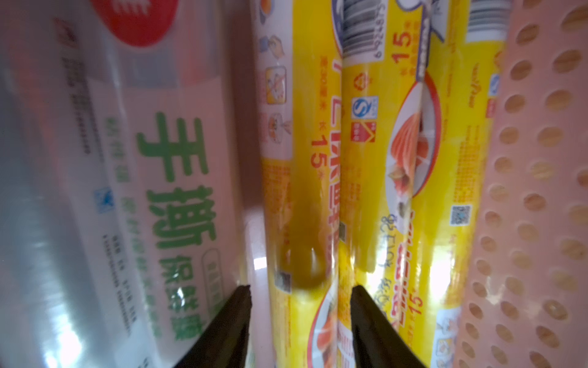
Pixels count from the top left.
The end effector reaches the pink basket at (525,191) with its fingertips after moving 12.2 centimeters to the right, 3.4 centimeters up and 3.2 centimeters forward.
